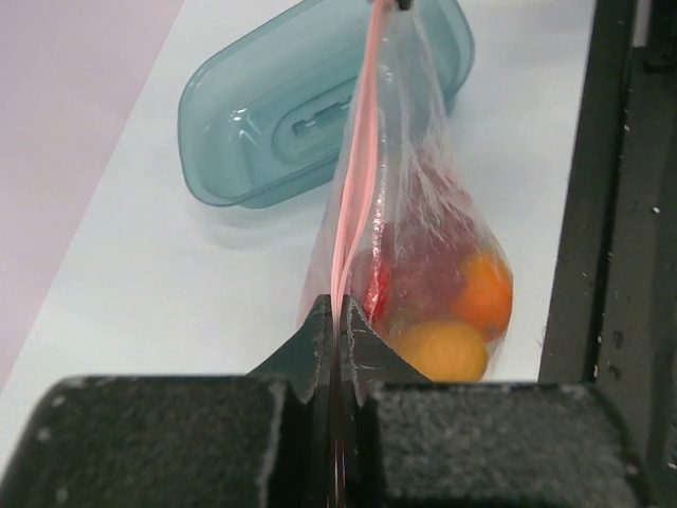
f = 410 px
How far is it from point (x=274, y=59) over to point (x=43, y=41)? I need it in cm. No need to be exact. Answer in JSON.
Answer: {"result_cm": 35}
Which is nearer in depth, point (x=93, y=21) or point (x=629, y=115)? Answer in JSON.
Answer: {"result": "point (x=629, y=115)"}
distance camera point (x=439, y=57)
I need it in cm. No need to be exact. Answer in JSON.
Answer: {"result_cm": 47}
Depth-wise, point (x=524, y=238) or point (x=43, y=41): which comes first? Answer in JSON.
Answer: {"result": "point (x=524, y=238)"}
In terms of distance from the camera, does point (x=274, y=59) exceed point (x=541, y=311)? Answer in JSON.
Answer: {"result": true}
how far between point (x=629, y=115) and point (x=439, y=57)
I need it in cm. No need to be exact. Answer in JSON.
Answer: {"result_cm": 21}
